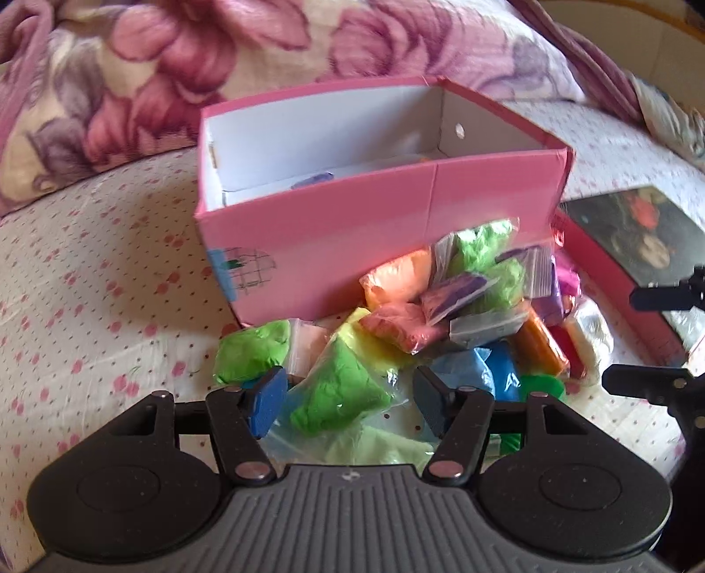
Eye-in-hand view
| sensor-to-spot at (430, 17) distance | 392mm |
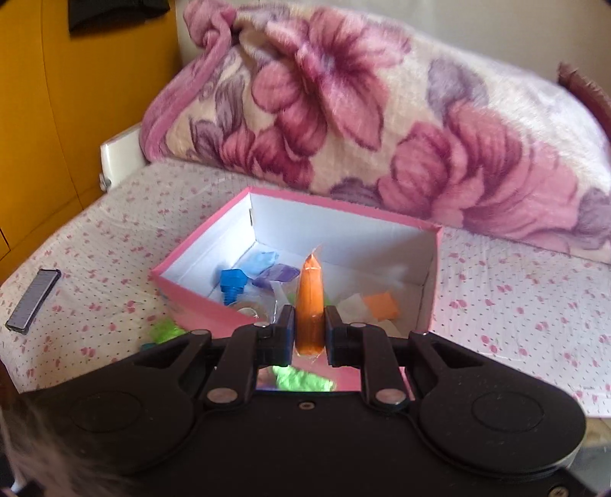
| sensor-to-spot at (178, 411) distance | 48mm |
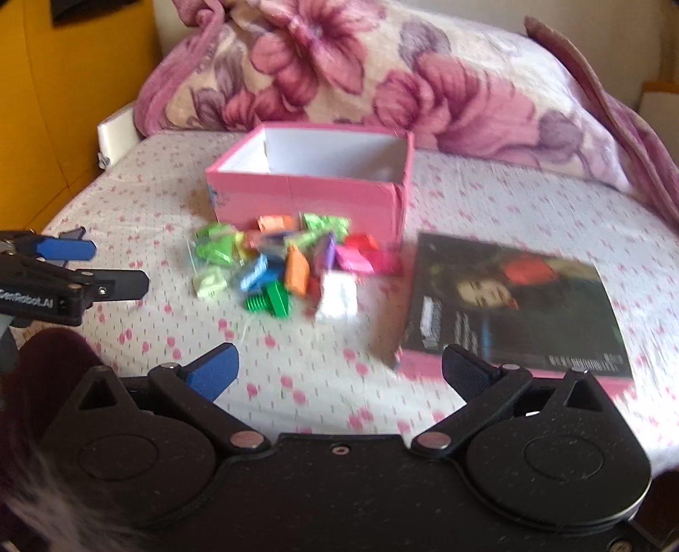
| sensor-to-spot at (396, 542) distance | 33mm |
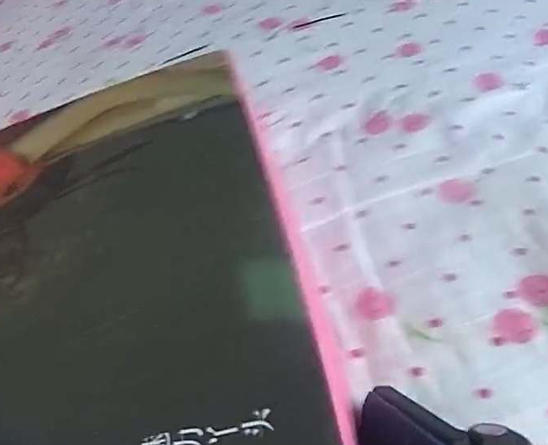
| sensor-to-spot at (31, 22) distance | 416mm |
